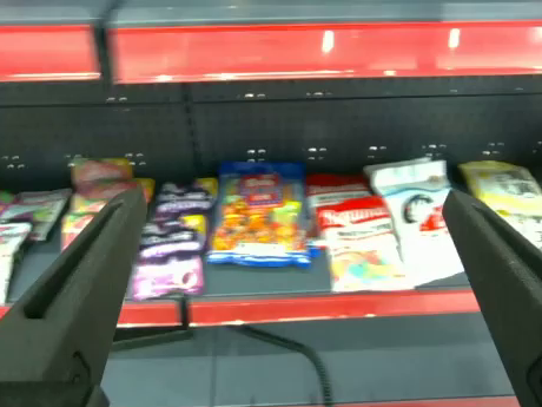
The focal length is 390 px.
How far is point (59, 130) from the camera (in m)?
0.698
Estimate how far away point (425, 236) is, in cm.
63.8
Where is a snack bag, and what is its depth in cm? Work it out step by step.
Pixel: (259, 235)
Edges: (217, 214), (301, 214)
Span in pixels = 301 - 217 = 84 px
Physical span ~ 14.6 cm
Distance = focal length * physical span / span in pixels = 390 * 14.6 / 84 = 67.8 cm
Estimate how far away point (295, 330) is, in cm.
97.9
